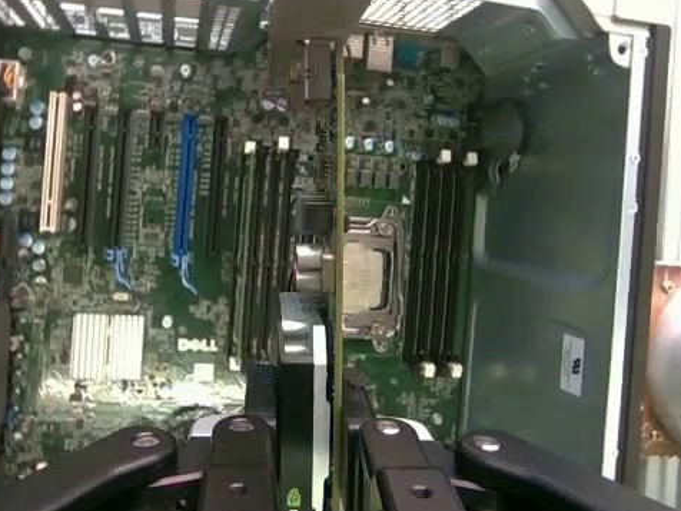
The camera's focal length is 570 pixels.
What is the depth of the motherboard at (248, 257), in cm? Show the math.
True size ≈ 30.3 cm
Endpoints: (12, 254), (464, 260)
Size in the image = √((464 - 12)² + (260 - 254)²) = 452 px
Distance from the camera = focal length × true size / size in the image = 570 × 30.3 / 452 = 38.2 cm
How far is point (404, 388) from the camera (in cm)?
39.8
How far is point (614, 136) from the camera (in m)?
0.27
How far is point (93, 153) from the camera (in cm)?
35.7
